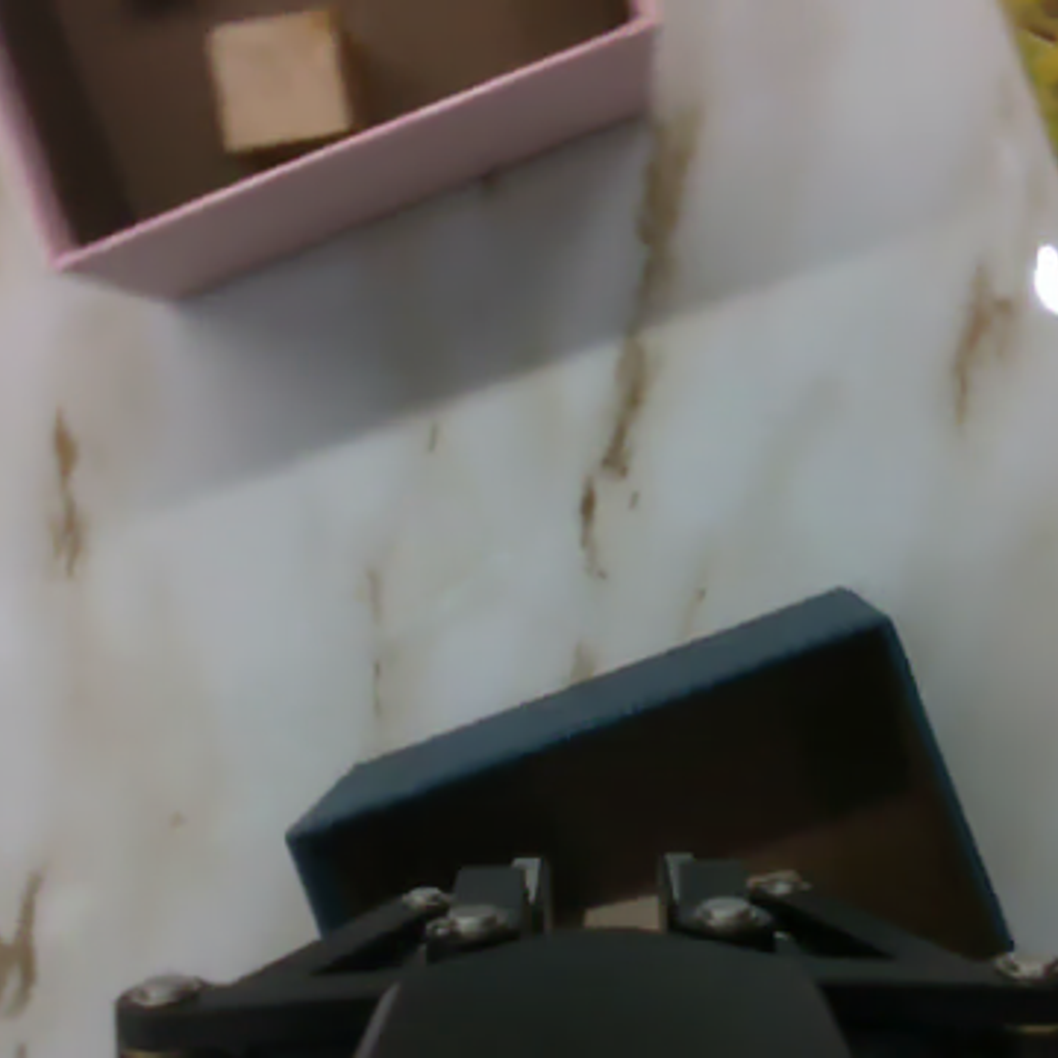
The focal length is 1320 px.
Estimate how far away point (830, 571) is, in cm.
36.8
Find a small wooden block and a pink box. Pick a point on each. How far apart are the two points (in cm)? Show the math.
Small wooden block: pixel (277, 74), depth ≈ 33.1 cm
Pink box: pixel (186, 248), depth ≈ 31.8 cm
Gap in the image plane ≈ 4.9 cm
Depth gap = 33.1 - 31.8 = 1.3 cm
Total distance = √(gap in the image plane² + depth gap²) = √(4.9² + 1.3²) = 5.1 cm
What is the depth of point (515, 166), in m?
0.363
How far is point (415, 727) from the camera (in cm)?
37.2
